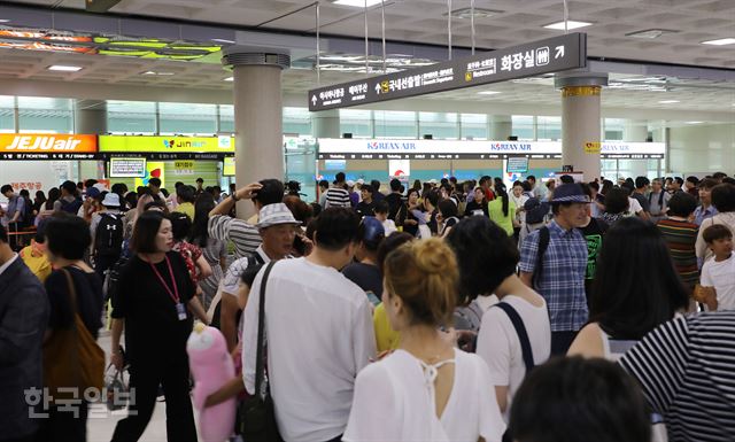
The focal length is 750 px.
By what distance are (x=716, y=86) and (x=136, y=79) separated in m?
14.8

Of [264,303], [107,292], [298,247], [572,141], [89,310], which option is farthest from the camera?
[572,141]

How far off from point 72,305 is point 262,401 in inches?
49.9

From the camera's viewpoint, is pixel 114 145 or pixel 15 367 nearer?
pixel 15 367

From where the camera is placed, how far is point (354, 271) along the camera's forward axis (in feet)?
12.1

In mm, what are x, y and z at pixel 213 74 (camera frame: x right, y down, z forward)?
(-3537, -3366, 17250)

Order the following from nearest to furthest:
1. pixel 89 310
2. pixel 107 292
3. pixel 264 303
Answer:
pixel 264 303, pixel 89 310, pixel 107 292

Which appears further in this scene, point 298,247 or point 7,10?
point 7,10

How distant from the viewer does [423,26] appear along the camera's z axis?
487 inches

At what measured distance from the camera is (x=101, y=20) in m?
10.6

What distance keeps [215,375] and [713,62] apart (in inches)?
651

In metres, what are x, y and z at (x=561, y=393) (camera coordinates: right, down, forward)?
(0.30, 0.26, 1.16)

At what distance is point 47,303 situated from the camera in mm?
3283

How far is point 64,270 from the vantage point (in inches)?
144

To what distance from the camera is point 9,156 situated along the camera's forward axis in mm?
17406

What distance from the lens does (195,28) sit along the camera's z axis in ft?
37.9

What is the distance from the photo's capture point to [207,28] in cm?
1169

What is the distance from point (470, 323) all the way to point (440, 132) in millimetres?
24587

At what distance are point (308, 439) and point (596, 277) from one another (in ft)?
3.86

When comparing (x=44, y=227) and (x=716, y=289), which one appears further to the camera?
(x=716, y=289)

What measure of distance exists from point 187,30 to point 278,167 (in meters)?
2.87

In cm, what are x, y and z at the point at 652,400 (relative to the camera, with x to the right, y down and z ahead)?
(66, 41, 175)

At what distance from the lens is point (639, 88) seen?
2000cm
